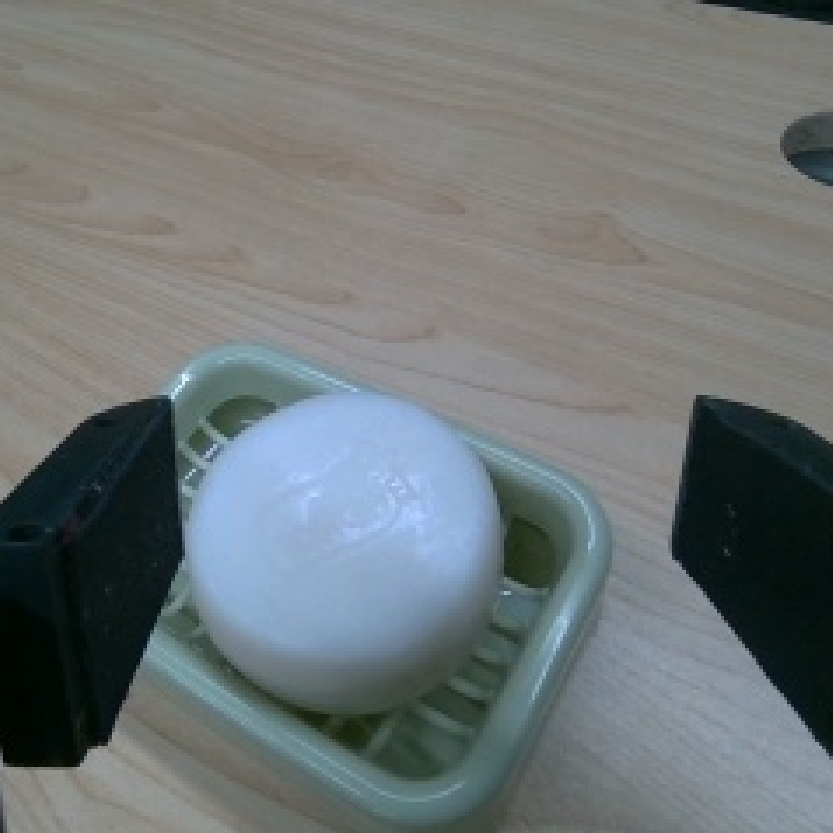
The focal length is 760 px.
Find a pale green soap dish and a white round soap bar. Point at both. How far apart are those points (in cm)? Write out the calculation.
Pale green soap dish: pixel (414, 764), depth ≈ 14.9 cm
White round soap bar: pixel (344, 526), depth ≈ 15.1 cm
Offset across the image ≈ 4.9 cm
Depth offset = 15.1 - 14.9 = 0.2 cm
Total distance = √(offset across the image² + depth offset²) = √(4.9² + 0.2²) = 4.9 cm
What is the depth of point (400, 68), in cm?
34.7
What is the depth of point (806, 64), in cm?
31.4
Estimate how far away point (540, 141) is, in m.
0.303
